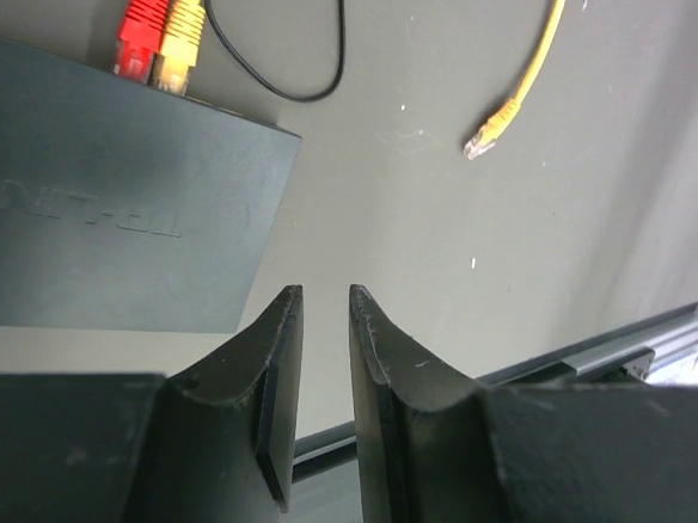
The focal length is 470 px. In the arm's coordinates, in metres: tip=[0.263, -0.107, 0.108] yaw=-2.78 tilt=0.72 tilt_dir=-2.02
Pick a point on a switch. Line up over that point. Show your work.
Switch: pixel (90, 201)
Where the gripper would land: (240, 228)
Gap right in the picture ≈ -0.057 m
Gap up in the picture ≈ 0.024 m
Picture right, in the arm's axes = (cos(yaw), sin(yaw)) = (cos(-2.78), sin(-2.78)) = (-0.935, -0.354)
Picture up, in the arm's axes = (-sin(yaw), cos(yaw)) = (0.354, -0.935)
Move = gap right * picture right + gap up * picture up = -0.057 * (-0.935, -0.354) + 0.024 * (0.354, -0.935) = (0.062, -0.002) m
Goal = tip + move = (0.263, -0.107) + (0.062, -0.002) = (0.325, -0.109) m
Length of the move = sqrt(0.062^2 + (-0.002)^2) = 0.062 m
Lined up before moving (within 0.02 m)? 0.062 >= 0.02, so no
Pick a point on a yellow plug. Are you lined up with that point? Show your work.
Yellow plug: pixel (181, 34)
Where the gripper would land: (240, 228)
Gap right in the picture ≈ -0.015 m
Gap up in the picture ≈ 0.080 m
Picture right, in the arm's axes = (cos(yaw), sin(yaw)) = (cos(-2.78), sin(-2.78)) = (-0.935, -0.354)
Picture up, in the arm's axes = (-sin(yaw), cos(yaw)) = (0.354, -0.935)
Move = gap right * picture right + gap up * picture up = -0.015 * (-0.935, -0.354) + 0.080 * (0.354, -0.935) = (0.042, -0.069) m
Goal = tip + move = (0.263, -0.107) + (0.042, -0.069) = (0.305, -0.176) m
Length of the move = sqrt(0.042^2 + (-0.069)^2) = 0.081 m
Lined up (within 0.02 m)? 0.081 >= 0.02, so no
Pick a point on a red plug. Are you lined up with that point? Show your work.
Red plug: pixel (142, 28)
Where the gripper would land: (240, 228)
Gap right in the picture ≈ -0.028 m
Gap up in the picture ≈ 0.082 m
Picture right, in the arm's axes = (cos(yaw), sin(yaw)) = (cos(-2.78), sin(-2.78)) = (-0.935, -0.354)
Picture up, in the arm's axes = (-sin(yaw), cos(yaw)) = (0.354, -0.935)
Move = gap right * picture right + gap up * picture up = -0.028 * (-0.935, -0.354) + 0.082 * (0.354, -0.935) = (0.055, -0.067) m
Goal = tip + move = (0.263, -0.107) + (0.055, -0.067) = (0.318, -0.174) m
Length of the move = sqrt(0.055^2 + (-0.067)^2) = 0.087 m
Lined up (within 0.02 m)? 0.087 >= 0.02, so no
